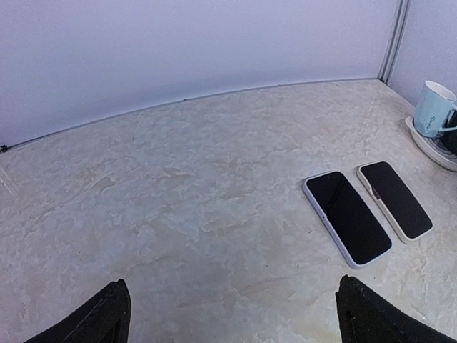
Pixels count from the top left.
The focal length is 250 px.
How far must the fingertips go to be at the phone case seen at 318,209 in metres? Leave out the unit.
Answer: 0.262
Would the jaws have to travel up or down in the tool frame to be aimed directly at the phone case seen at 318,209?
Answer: down
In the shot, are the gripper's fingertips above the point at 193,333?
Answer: yes
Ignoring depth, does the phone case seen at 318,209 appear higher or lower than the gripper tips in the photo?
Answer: higher
